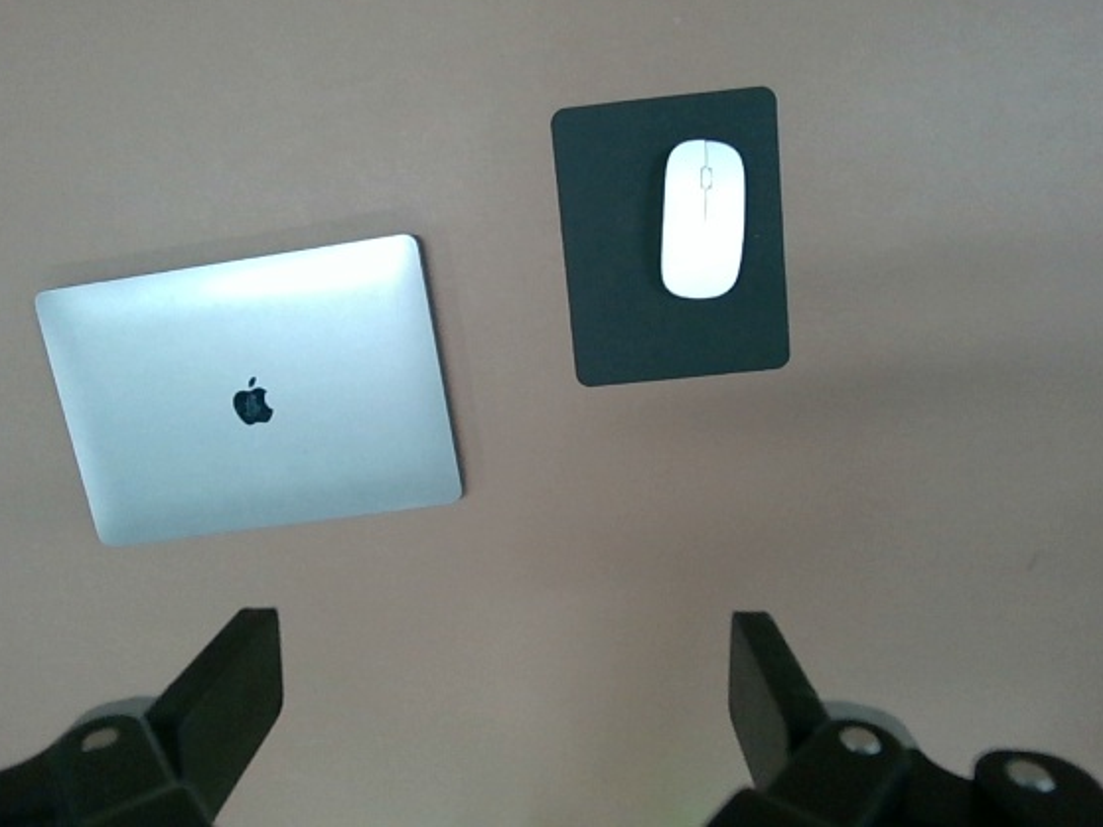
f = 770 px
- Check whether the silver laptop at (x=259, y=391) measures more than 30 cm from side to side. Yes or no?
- No.
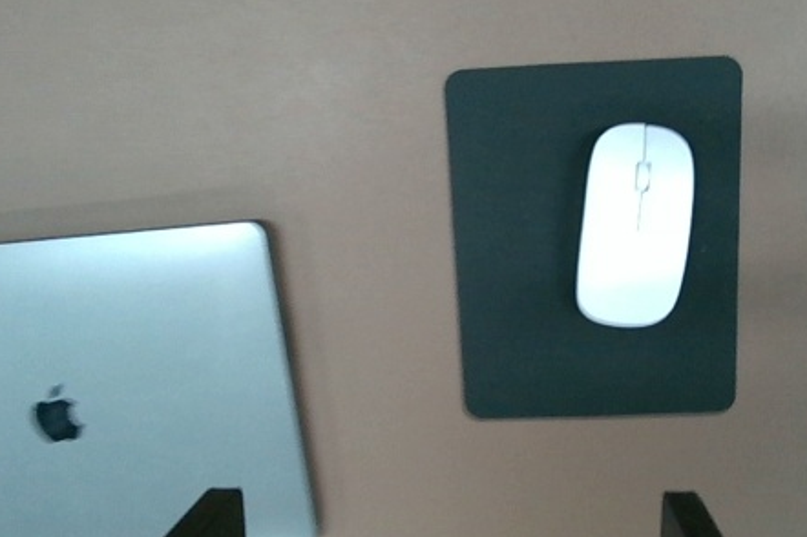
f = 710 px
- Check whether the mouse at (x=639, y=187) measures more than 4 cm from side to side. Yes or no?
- Yes.
